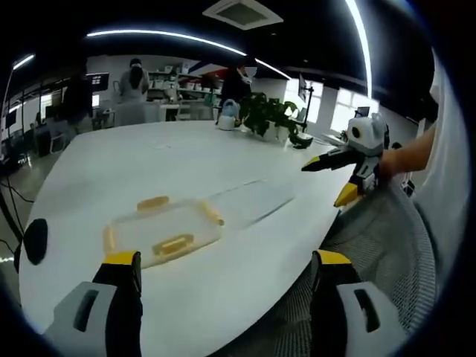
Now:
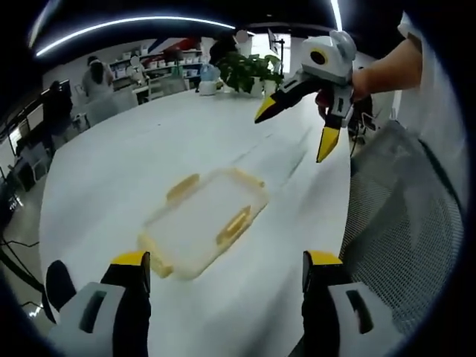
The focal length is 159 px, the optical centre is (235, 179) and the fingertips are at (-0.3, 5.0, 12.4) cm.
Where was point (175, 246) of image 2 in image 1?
[127, 245]
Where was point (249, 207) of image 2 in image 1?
[192, 236]
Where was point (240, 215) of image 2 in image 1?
[178, 239]
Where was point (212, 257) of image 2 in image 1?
[149, 264]
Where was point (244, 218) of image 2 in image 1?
[183, 243]
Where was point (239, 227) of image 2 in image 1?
[176, 249]
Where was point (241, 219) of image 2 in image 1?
[178, 243]
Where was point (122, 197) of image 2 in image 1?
[109, 195]
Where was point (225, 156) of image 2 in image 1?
[209, 189]
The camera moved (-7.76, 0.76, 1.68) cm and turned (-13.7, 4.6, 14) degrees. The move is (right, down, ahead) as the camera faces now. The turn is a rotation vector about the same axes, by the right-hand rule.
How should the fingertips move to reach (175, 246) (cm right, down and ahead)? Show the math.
In image 1: (127, 245)
Lens distortion: too large to triangulate
Depth ≈ 17.7 cm
Right of the camera ≈ -7.5 cm
Down from the camera ≈ 8.4 cm
From the fingertips = (right, down, depth) - fingertips = (-7.5, 8.4, 17.7) - (-0.3, 5.0, 12.4) = (-7.2, 3.4, 5.3) cm
Between the fingers? no
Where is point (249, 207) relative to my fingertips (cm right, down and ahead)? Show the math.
In image 1: (192, 236)
Lens distortion: small
Corrected for the turn = (192, 236) rotated by (13.7, -4.6, -14) degrees = (191, 207)
Disparity in x = 191 - 249 = -58 px
Pixels from centre = 191 - 235 = -44 px
Depth = (focal length * move right - pixels from centre * move ahead) / disparity = (159 * (-7.76) - (-44) * 1.68) / (-58) = (-1233.84 - (-73.92)) / (-58) = -1159.92 / (-58) = 20.0 cm
Right of the camera = (x - centre x) * depth / focal length = (249 - 235) * 20.0 / 159 = 1.8 cm
Down from the camera = (y - centre y) * depth / focal length = (207 - 179) * 20.0 / 159 = 3.5 cm
From the fingertips = (right, down, depth) - fingertips = (1.8, 3.5, 20.0) - (-0.3, 5.0, 12.4) = (2.1, -1.5, 7.6) cm
Between the fingers? no
